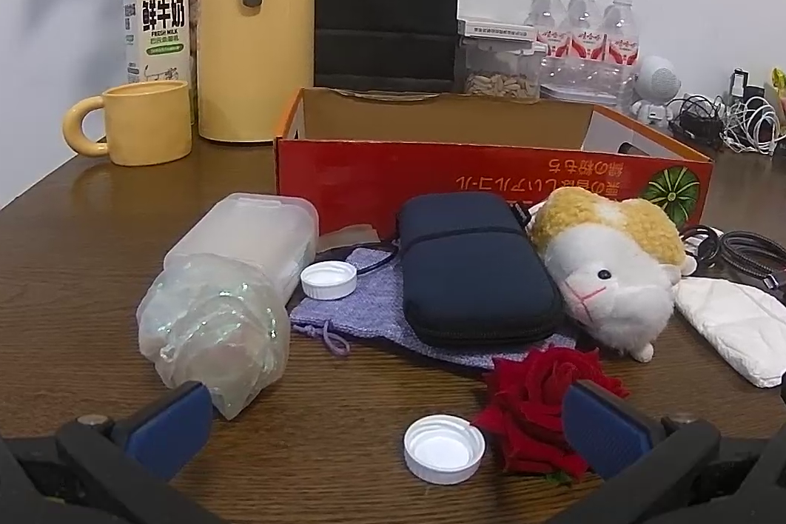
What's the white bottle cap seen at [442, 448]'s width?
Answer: approximately 3.0 cm
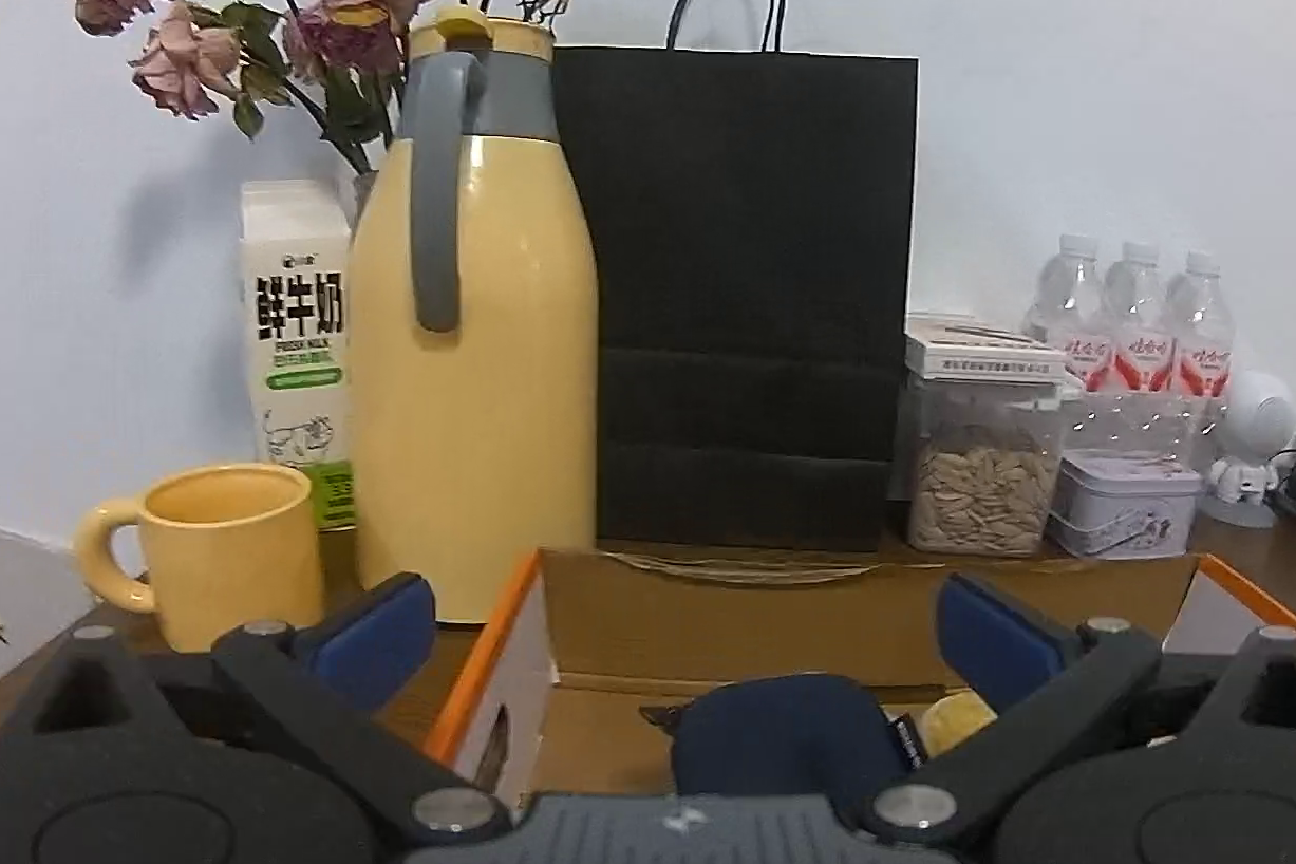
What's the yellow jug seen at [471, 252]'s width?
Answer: approximately 12.7 cm
